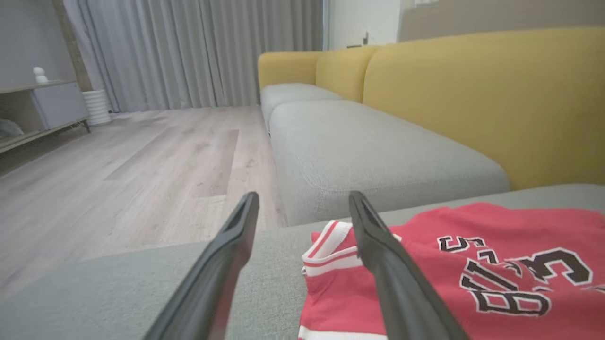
**What's the camera depth reading for the surface at 125,209?**
1034 mm

**Compare the surface at 518,249 with the surface at 228,79: which one is closer to the camera?**
the surface at 518,249

**Give the depth of the surface at 419,182 relative to the camera.**
544 mm

**Based on this photo, what's the distance between the surface at 125,209 and the surface at 228,79?**
2591 mm

